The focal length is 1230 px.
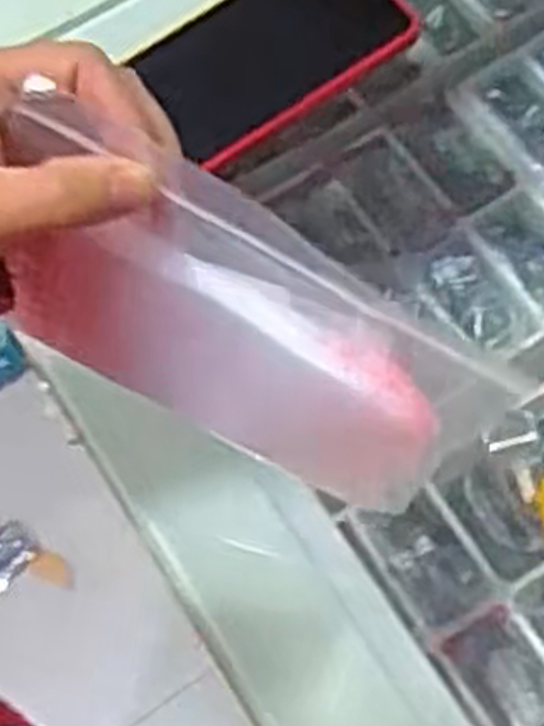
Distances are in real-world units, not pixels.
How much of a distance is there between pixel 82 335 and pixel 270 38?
422 mm

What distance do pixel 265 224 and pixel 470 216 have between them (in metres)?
0.375

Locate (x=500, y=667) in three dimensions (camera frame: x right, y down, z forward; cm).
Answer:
(11.6, 15.4, 61.7)

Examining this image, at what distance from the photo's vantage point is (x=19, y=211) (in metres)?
0.334

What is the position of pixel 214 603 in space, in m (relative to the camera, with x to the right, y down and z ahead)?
(-0.022, 0.092, 0.480)

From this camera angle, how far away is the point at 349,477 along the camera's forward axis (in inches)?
16.22

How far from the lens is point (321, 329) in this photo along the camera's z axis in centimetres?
36.9

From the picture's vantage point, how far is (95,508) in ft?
4.582

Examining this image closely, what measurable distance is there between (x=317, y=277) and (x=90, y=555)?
1.080 metres

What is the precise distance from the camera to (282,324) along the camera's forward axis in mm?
368

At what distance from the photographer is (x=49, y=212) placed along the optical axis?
337mm

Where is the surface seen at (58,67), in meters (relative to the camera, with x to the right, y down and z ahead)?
(-0.057, -0.080, 0.337)

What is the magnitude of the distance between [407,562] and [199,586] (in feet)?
0.611

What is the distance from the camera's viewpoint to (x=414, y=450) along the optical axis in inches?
15.22

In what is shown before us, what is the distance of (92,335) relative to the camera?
0.397 m

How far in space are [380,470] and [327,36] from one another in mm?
419

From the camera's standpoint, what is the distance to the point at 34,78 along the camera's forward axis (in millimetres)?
338
